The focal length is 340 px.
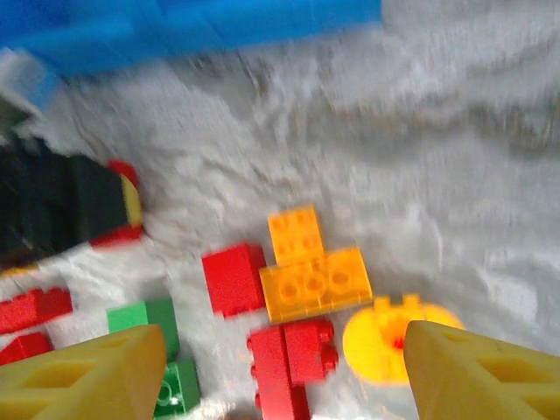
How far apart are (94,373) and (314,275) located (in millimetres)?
153

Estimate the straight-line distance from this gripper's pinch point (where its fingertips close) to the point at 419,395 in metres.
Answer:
0.037

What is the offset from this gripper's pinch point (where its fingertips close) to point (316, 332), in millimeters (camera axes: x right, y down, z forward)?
(19, 33, 98)

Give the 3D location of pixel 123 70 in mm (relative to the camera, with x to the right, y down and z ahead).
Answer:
(-141, -126, 304)

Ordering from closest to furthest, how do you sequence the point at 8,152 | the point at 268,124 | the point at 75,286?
1. the point at 8,152
2. the point at 268,124
3. the point at 75,286

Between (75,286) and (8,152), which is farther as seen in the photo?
(75,286)

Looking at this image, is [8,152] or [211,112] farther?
[211,112]

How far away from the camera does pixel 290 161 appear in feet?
0.809

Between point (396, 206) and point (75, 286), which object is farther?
point (75, 286)

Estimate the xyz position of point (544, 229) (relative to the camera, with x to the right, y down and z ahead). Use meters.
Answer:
(0.153, 0.011, 0.196)

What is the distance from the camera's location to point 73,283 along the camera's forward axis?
0.924 feet

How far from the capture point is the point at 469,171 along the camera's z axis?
212 mm

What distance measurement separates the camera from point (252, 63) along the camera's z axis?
26.9cm

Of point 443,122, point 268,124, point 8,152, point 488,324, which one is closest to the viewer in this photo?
point 8,152

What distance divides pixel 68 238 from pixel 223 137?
0.127 meters

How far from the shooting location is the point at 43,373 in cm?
6.9

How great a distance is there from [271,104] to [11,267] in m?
0.194

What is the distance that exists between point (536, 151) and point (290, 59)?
17.7 cm

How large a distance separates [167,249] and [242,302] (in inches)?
3.50

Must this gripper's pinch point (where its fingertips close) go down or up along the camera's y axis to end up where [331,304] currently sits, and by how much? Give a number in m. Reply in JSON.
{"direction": "down", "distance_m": 0.021}

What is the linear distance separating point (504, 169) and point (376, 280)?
0.339ft

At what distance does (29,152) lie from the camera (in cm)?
17.4

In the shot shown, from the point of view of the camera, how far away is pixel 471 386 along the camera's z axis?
0.063 m

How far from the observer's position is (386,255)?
0.218 meters

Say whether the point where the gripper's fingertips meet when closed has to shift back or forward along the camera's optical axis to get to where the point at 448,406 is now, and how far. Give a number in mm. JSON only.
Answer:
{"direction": "back", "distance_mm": 22}

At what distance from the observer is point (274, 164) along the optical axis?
0.250 metres

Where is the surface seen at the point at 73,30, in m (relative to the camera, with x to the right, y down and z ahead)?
(-0.155, -0.134, 0.251)
